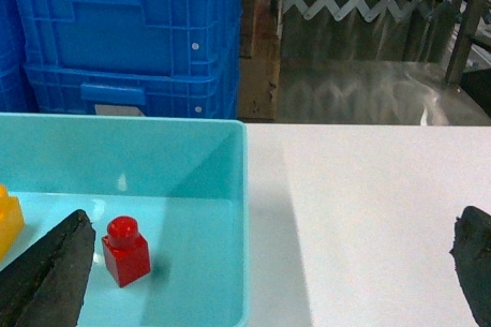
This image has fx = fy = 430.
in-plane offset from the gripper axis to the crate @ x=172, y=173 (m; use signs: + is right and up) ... [-0.076, -0.223]
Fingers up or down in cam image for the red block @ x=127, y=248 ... down
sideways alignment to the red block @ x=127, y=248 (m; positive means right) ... -0.099
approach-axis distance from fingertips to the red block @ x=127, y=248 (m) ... 0.183
